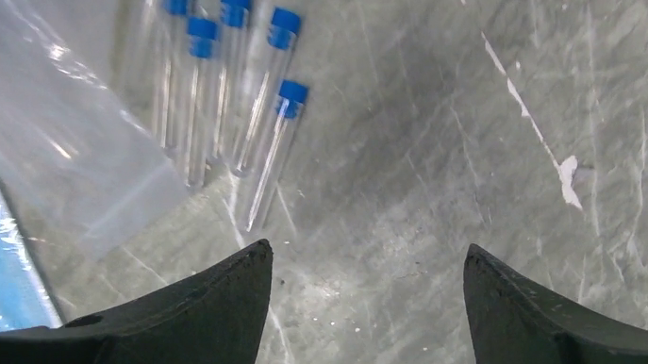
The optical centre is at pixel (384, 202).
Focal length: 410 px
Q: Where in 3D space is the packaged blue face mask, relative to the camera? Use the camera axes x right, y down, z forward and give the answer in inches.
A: (-7.9, 2.3, 8.8)
